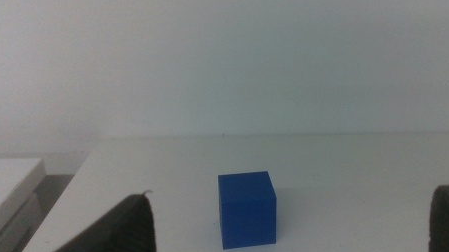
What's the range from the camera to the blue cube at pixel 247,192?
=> About 16.4 inches.
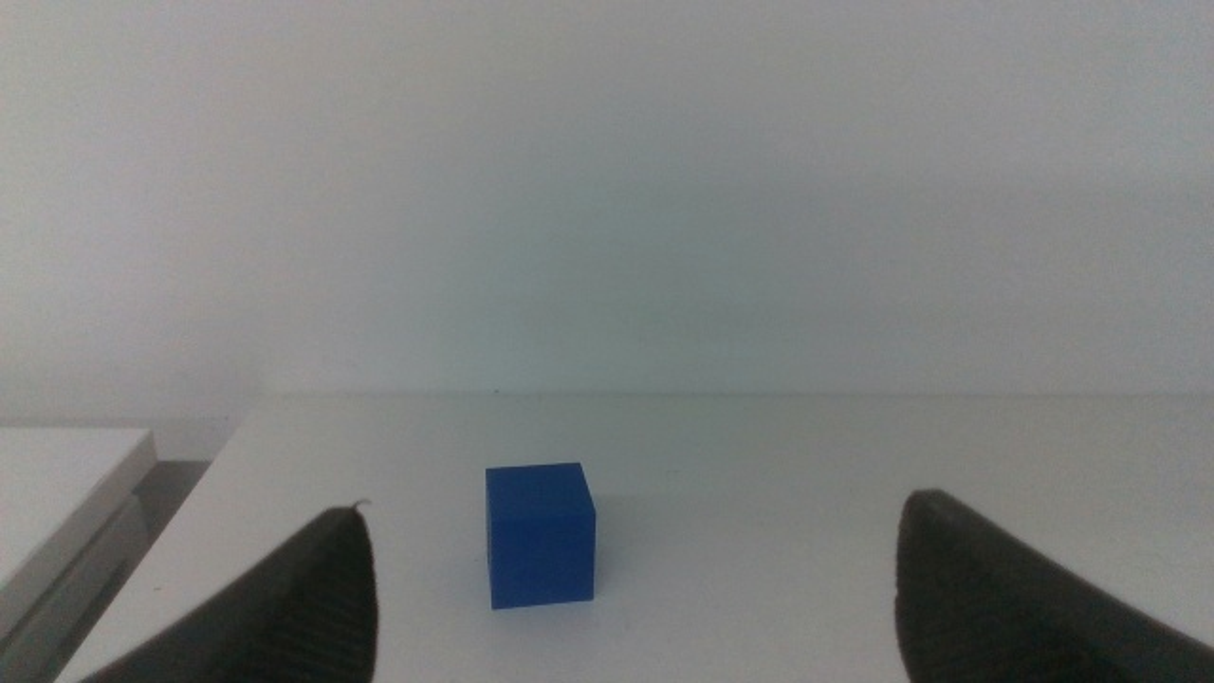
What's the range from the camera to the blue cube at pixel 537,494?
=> About 16.7 inches.
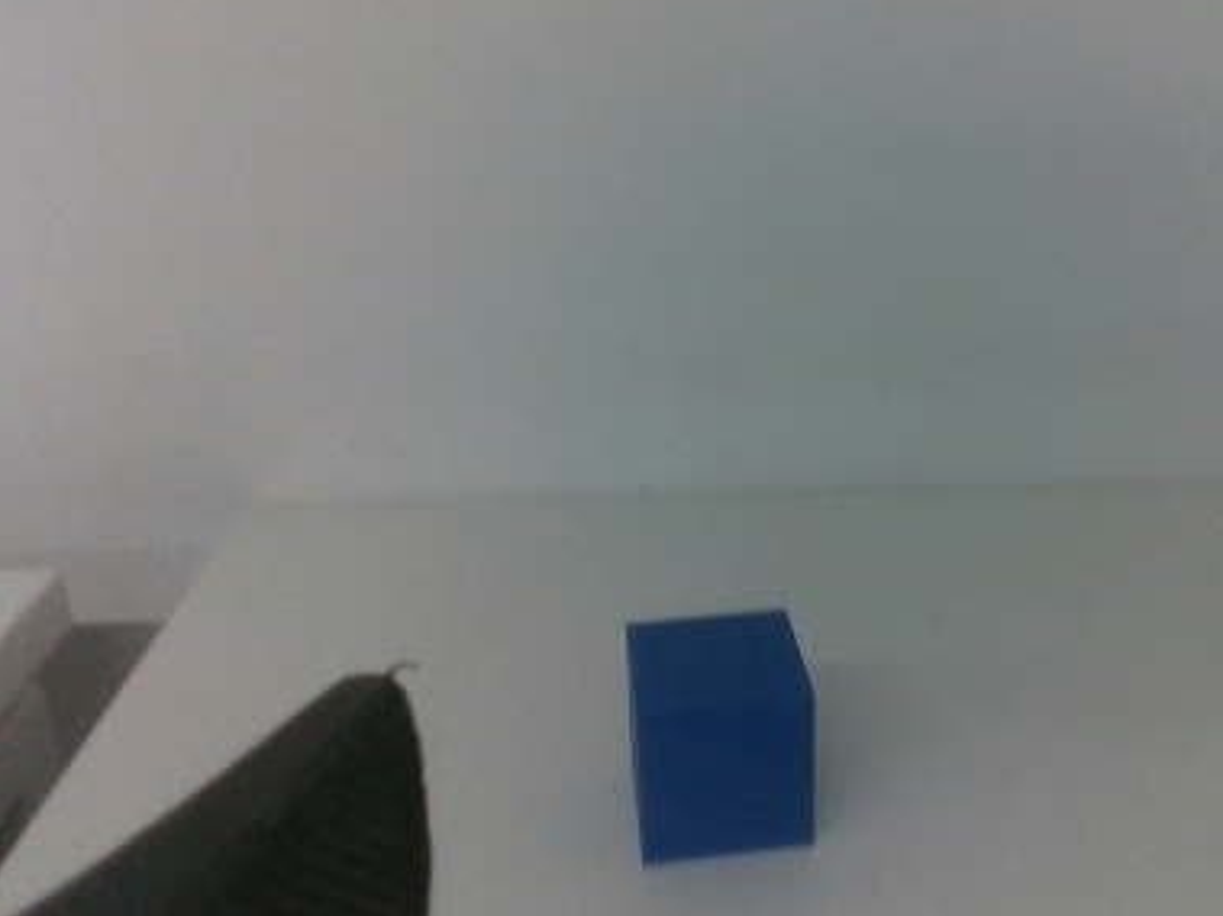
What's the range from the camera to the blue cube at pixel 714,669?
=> About 16.6 inches.
